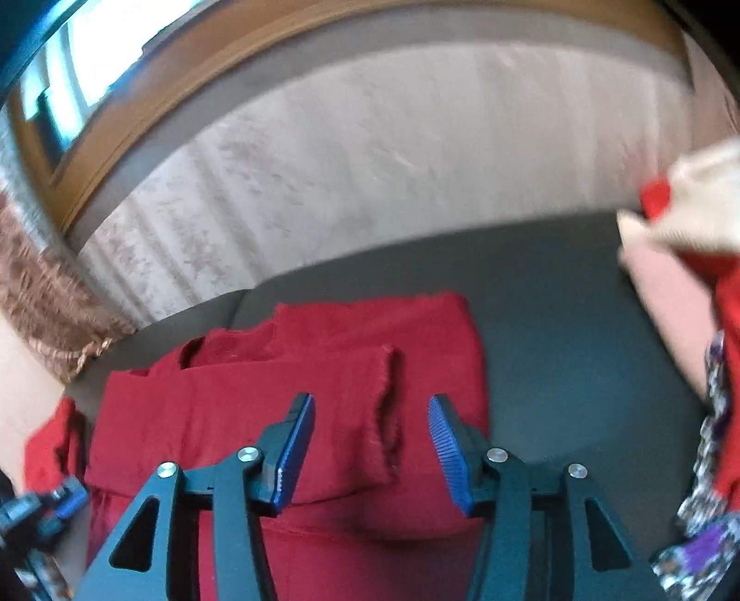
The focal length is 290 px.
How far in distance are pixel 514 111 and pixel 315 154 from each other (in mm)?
268

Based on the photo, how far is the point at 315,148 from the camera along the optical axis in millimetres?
309

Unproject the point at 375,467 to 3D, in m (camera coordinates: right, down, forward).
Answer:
(0.003, 0.079, 0.142)

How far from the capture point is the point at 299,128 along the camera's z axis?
288 mm

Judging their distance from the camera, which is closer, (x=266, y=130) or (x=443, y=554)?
(x=443, y=554)

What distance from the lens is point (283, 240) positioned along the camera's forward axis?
0.406 metres

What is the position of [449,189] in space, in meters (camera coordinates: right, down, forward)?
(0.107, -0.180, 0.345)

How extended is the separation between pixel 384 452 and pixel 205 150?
419mm

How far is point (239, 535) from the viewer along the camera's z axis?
0.044m

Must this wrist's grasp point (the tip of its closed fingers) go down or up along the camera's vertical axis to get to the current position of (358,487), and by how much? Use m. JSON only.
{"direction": "down", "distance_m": 0.055}

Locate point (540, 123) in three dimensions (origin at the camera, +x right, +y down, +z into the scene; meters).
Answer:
(0.226, -0.265, 0.257)

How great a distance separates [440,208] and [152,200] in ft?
1.514

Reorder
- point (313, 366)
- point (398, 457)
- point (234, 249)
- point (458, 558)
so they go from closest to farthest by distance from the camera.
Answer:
point (458, 558)
point (398, 457)
point (313, 366)
point (234, 249)

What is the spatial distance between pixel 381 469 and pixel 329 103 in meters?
0.370

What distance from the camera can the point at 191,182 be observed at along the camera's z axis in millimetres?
326

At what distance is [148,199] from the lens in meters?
0.331

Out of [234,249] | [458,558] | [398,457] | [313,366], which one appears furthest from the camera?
[234,249]

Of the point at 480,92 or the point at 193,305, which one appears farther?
the point at 193,305

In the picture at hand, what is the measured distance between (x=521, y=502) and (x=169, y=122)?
50.0cm

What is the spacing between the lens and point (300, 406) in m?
0.104

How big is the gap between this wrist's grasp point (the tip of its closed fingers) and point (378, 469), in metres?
0.045

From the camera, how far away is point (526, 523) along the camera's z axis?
46 millimetres

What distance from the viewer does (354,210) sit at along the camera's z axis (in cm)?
37.3

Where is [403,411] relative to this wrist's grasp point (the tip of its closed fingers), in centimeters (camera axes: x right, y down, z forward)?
(2.0, 1.8, 4.0)

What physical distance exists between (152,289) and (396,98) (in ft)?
1.867

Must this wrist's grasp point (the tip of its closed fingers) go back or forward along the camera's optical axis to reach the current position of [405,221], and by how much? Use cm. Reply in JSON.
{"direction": "forward", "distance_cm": 25.4}

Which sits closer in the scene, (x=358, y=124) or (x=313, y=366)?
(x=313, y=366)
